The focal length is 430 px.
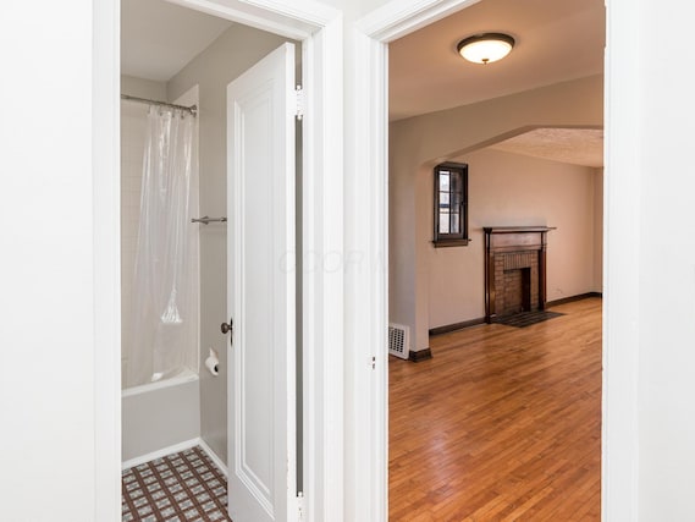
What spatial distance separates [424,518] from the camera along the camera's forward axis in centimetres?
214

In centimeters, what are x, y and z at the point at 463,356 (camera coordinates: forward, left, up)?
(484, -130, -107)

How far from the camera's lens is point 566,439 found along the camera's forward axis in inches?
115

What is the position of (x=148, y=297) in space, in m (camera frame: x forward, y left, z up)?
(2.89, 1.32, -0.24)

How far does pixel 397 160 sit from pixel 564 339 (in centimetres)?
313

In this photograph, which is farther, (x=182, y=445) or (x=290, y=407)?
(x=182, y=445)

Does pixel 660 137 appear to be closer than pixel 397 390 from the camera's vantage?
Yes

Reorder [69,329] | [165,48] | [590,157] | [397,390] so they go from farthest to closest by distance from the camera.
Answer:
[590,157] → [397,390] → [165,48] → [69,329]

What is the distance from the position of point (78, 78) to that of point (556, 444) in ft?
10.4

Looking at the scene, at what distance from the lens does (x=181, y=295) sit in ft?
9.56

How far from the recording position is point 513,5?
2211 millimetres

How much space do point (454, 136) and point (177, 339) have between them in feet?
10.2

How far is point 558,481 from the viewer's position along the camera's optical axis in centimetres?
243

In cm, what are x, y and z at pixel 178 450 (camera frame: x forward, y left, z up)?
(282, 109, -122)

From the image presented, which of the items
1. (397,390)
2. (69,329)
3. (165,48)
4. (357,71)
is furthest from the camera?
(397,390)

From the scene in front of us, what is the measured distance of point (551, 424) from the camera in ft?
10.3

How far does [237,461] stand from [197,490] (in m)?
0.58

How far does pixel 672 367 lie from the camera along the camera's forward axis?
0.81 m

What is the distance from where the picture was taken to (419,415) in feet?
11.0

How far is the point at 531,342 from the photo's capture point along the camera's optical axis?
5.34 meters

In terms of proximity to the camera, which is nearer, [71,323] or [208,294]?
[71,323]

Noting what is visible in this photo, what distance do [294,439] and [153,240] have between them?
182cm

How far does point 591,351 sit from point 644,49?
193 inches
